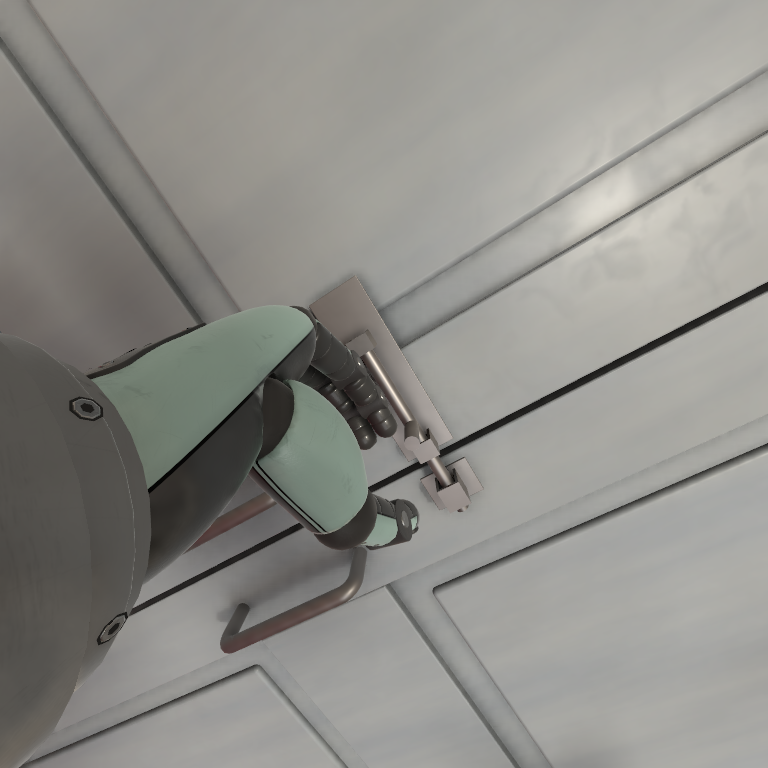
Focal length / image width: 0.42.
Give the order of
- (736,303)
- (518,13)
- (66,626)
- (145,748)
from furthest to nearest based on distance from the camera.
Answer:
(145,748) > (736,303) > (518,13) > (66,626)

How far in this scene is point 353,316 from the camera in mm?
244

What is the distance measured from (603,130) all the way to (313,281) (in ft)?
0.674

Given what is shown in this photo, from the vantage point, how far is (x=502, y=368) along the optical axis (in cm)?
24.9

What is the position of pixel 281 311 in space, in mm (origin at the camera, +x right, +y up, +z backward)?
(-35, 25, -117)

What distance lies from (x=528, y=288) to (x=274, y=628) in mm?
316

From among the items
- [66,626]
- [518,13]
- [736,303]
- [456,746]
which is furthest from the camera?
[456,746]

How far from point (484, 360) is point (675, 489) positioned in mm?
186

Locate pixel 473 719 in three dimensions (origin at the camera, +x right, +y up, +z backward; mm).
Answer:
(88, -331, -340)

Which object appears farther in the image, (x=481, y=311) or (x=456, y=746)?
(x=456, y=746)

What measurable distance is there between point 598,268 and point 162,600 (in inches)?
18.13

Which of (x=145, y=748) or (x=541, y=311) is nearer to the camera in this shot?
(x=541, y=311)

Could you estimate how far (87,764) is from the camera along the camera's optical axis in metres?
0.403

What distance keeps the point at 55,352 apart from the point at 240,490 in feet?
0.585

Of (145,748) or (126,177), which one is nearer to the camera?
(126,177)

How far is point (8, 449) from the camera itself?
0.035 m

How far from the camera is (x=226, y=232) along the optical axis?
0.241 meters

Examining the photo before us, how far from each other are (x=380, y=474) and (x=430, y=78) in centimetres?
27.0

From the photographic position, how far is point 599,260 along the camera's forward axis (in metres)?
0.227

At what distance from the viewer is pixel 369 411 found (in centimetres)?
18.9

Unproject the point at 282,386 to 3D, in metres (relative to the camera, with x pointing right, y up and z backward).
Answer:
(-0.027, -0.001, -0.092)

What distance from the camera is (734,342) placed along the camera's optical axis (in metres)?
0.235

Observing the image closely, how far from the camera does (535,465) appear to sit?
0.267 meters
